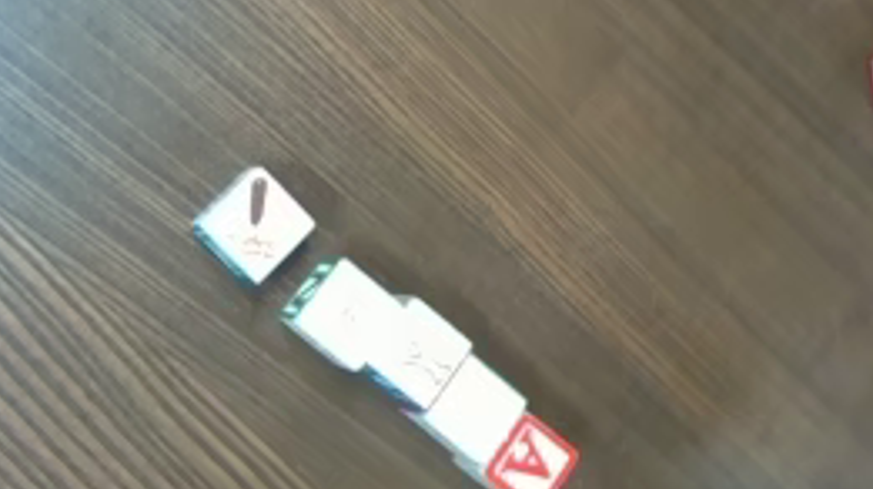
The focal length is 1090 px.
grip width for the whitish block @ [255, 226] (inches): 1.2
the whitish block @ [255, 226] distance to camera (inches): 15.0
